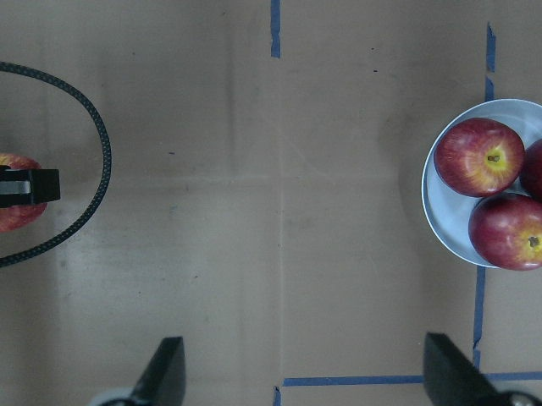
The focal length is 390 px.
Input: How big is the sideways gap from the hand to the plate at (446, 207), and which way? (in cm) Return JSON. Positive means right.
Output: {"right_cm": 17.8}
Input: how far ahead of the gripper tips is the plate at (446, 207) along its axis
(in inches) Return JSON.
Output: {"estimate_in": 11.0}
